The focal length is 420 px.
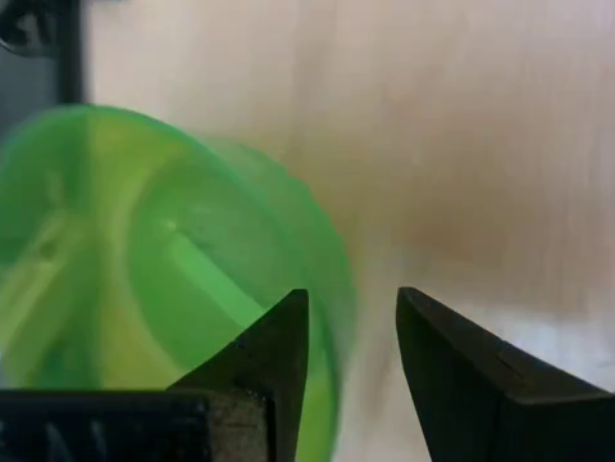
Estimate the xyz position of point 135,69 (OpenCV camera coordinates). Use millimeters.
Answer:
(-67, -63, 162)

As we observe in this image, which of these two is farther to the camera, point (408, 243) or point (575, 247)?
point (408, 243)

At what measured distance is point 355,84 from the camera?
5.01 inches

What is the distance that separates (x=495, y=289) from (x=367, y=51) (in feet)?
0.267

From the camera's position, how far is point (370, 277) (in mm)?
142

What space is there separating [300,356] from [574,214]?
0.084 m

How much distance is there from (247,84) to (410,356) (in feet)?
0.337

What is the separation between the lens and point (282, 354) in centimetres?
6.9

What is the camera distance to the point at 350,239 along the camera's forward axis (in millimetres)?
142

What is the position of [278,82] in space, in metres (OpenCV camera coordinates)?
(-0.010, -0.049, 0.138)

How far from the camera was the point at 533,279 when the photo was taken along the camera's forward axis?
0.393 ft

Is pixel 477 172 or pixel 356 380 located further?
pixel 356 380

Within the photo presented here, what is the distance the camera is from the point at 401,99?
0.122m

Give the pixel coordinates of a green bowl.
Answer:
(142,244)

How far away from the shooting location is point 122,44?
0.529ft

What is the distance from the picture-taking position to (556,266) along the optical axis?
0.382ft

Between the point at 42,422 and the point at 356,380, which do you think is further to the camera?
the point at 356,380

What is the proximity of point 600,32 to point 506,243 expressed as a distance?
57 mm
